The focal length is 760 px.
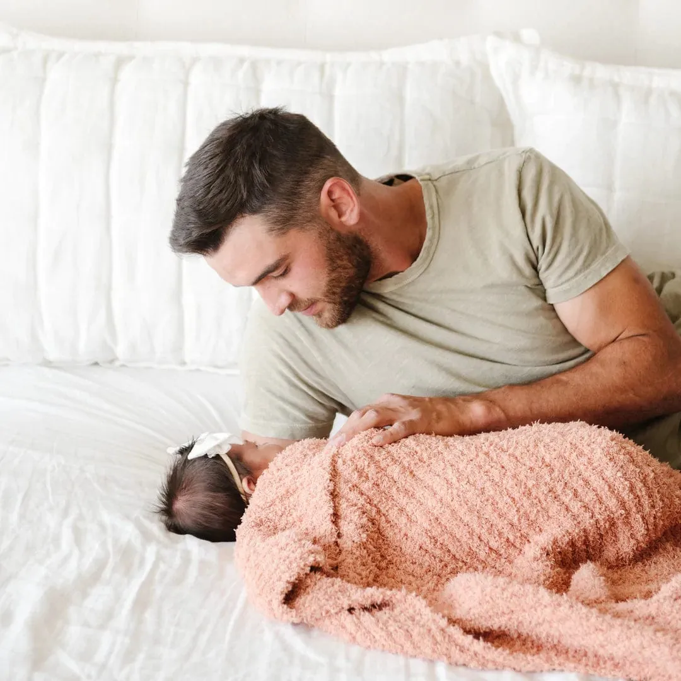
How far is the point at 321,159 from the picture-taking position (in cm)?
118

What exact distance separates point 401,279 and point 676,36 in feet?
3.17

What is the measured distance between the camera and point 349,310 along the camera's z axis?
1.24 m

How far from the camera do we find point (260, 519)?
1.05 metres

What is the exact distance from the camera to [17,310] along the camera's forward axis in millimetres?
1537

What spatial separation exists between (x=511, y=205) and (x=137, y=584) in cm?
77

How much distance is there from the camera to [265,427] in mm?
1306

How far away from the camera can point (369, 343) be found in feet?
4.18

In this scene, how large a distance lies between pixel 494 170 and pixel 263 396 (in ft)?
1.77

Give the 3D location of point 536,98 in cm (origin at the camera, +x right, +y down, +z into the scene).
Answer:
(38, -47, 149)

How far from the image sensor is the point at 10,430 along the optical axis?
1354mm

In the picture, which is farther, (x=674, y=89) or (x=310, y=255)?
(x=674, y=89)

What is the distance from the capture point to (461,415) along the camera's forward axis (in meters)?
1.17

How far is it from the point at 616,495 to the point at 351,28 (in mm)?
1229

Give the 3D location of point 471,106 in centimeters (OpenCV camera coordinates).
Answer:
(26, -46, 151)

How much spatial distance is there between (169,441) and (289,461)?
1.18 feet

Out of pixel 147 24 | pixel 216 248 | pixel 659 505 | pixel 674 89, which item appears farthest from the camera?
pixel 147 24

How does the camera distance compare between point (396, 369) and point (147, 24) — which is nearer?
point (396, 369)

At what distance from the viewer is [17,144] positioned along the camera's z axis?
1.51 metres

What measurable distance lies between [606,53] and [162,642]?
1526 millimetres

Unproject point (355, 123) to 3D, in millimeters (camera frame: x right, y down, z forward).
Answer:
(30, -424, 1492)

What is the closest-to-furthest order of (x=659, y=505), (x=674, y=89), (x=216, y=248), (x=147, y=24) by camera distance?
1. (x=659, y=505)
2. (x=216, y=248)
3. (x=674, y=89)
4. (x=147, y=24)
